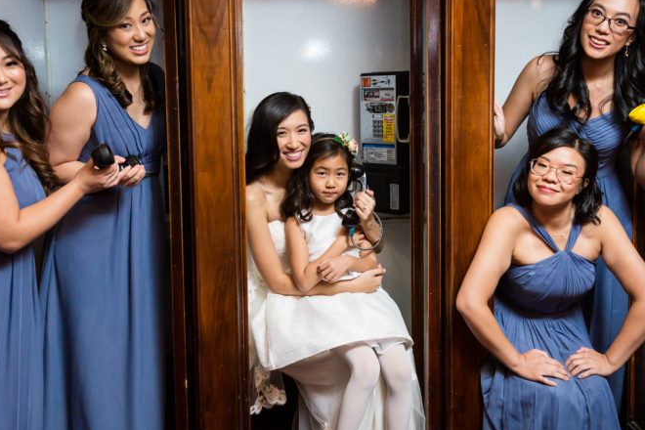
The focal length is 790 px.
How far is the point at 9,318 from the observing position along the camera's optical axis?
2.28 m

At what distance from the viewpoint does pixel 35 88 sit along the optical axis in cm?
240

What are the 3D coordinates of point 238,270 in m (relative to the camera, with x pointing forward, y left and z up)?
(2.54, 0.27, -0.18)

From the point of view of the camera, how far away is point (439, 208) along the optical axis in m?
2.60

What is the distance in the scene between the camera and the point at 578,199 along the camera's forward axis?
101 inches

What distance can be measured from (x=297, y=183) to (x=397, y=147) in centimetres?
47

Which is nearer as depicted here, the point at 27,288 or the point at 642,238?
the point at 27,288

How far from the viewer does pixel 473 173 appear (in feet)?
8.38

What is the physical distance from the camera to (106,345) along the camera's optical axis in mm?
2612

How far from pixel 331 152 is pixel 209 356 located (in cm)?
83

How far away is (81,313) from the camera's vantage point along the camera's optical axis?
102 inches

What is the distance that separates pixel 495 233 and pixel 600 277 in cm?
67

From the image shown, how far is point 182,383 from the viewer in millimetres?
2584

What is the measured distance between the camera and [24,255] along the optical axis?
2.33 meters

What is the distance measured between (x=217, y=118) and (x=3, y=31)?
672 mm

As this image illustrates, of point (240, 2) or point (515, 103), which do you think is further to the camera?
point (515, 103)

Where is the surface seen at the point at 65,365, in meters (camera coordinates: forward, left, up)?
(2.66, 0.88, -0.51)

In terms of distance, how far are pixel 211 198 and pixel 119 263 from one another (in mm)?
412

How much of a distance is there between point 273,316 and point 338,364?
283 millimetres

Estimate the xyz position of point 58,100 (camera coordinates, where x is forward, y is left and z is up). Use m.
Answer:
(2.51, 0.85, 0.37)
